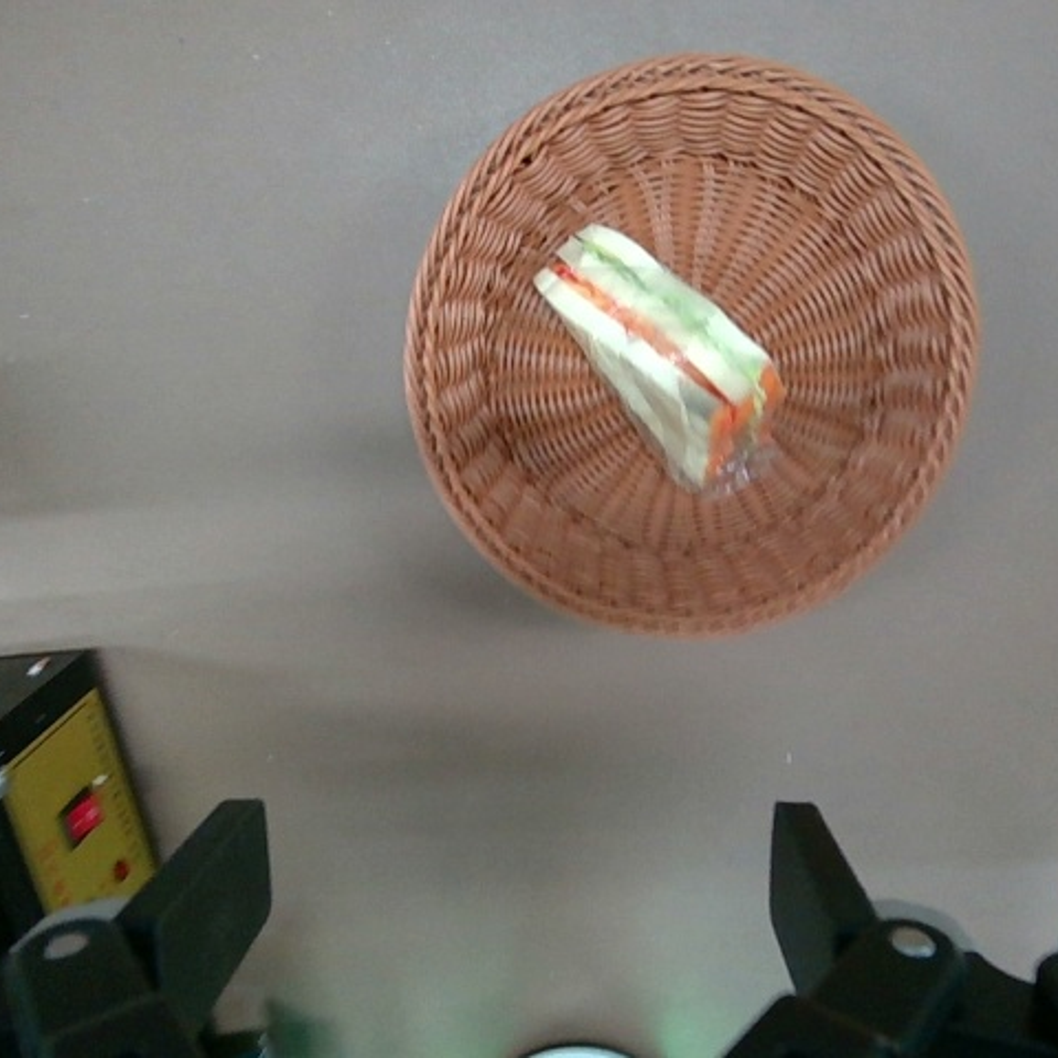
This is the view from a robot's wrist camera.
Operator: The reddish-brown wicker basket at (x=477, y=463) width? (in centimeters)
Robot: 28.7 centimeters.
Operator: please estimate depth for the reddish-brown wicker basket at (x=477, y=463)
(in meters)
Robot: 0.470 meters.
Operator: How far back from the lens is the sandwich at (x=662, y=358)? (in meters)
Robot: 0.384 meters.
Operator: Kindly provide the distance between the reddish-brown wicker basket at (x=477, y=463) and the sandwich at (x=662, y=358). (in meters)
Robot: 0.133 meters.
